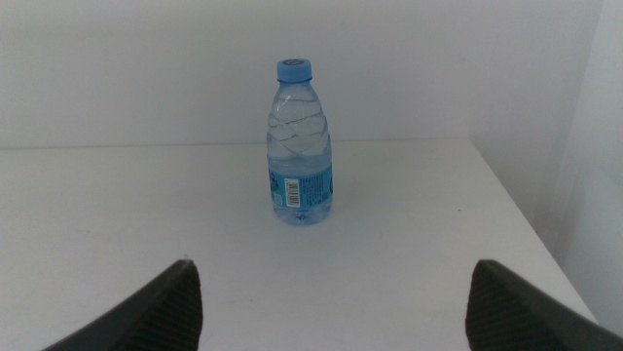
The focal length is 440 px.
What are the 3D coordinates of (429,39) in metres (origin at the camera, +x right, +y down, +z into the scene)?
(0.158, -0.180, 0.590)

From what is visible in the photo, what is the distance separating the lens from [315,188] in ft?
1.433

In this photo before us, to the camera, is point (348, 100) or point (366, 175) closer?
point (366, 175)

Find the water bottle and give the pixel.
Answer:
(300, 146)

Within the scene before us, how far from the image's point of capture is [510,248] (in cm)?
43.1

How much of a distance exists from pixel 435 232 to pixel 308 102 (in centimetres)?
18.7

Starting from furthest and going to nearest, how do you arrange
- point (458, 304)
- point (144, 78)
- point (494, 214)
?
1. point (144, 78)
2. point (494, 214)
3. point (458, 304)

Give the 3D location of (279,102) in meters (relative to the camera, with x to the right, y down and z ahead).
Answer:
(-0.030, -0.067, 0.411)

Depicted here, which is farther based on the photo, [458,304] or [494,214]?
[494,214]

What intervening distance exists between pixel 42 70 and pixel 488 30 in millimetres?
609

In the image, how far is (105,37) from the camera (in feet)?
1.943

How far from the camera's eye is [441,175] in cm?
56.1

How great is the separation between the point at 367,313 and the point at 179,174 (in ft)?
1.084

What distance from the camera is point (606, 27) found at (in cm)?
55.3

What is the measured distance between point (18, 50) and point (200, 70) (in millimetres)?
245

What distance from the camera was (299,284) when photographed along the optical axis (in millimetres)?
389

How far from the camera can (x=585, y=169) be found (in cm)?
60.9

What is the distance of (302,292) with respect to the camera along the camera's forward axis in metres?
0.379
